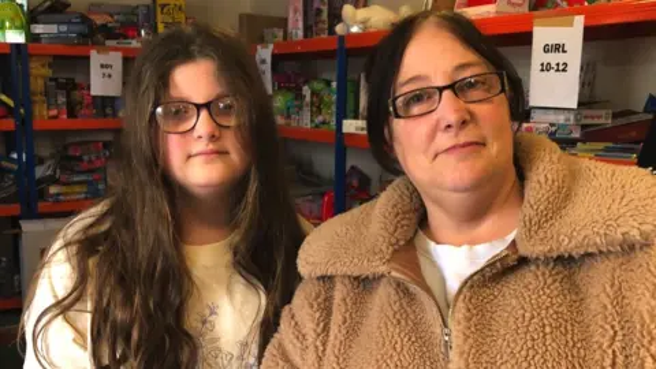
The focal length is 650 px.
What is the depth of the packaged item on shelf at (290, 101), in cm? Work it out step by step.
Edges: (290, 71), (285, 124)
Actual size: about 24.7 cm
Size in the image = sqrt((290 - 285)^2 + (124 - 71)^2) = 53 px
Depth = focal length * actual size / size in the image = 650 * 24.7 / 53 = 302.9 cm
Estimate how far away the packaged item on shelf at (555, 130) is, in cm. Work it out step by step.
Edges: (521, 129), (581, 131)
Actual size: about 16.6 cm
Size in the image = sqrt((581 - 521)^2 + (131 - 129)^2) = 60 px
Depth = focal length * actual size / size in the image = 650 * 16.6 / 60 = 179.8 cm
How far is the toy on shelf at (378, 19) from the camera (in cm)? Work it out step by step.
Edges: (341, 12), (412, 12)
Actual size: about 26.7 cm
Size in the image = 412 - 341 = 71 px
Depth = focal length * actual size / size in the image = 650 * 26.7 / 71 = 244.4 cm
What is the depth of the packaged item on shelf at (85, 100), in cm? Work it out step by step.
Edges: (83, 82), (84, 117)
Actual size: about 17.7 cm
Size in the image = sqrt((84 - 83)^2 + (117 - 82)^2) = 35 px
Depth = focal length * actual size / size in the image = 650 * 17.7 / 35 = 328.7 cm
